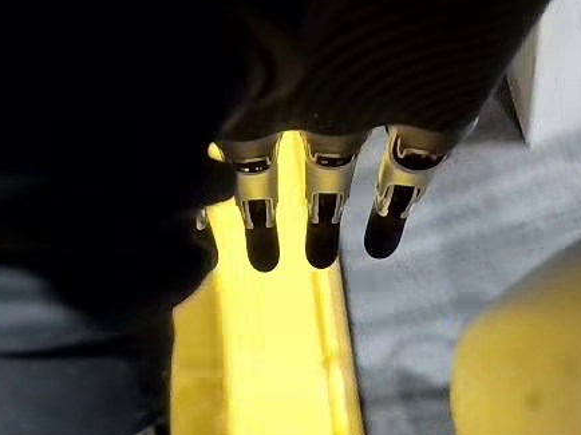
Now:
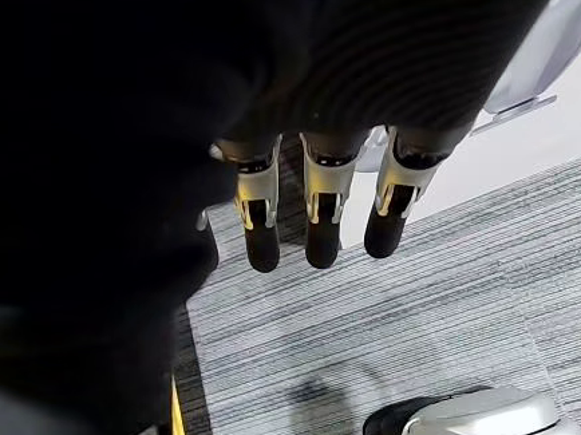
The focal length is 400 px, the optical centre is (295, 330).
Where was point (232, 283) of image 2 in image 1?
hidden
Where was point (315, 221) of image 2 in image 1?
on the gripper
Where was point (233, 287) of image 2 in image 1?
hidden
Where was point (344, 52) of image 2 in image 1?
on the gripper
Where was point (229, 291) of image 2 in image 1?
hidden
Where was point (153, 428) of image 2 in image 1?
on the gripper
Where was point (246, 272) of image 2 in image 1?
hidden
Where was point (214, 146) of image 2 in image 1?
on the gripper
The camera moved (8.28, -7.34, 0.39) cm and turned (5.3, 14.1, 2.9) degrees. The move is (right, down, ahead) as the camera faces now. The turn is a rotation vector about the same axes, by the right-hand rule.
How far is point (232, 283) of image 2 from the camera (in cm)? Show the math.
In image 1: hidden, so can't triangulate
Estimated depth ≈ 65.3 cm
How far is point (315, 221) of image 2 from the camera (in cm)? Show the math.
In image 1: it moves with the camera, so can't triangulate
Estimated depth ≈ 16.1 cm
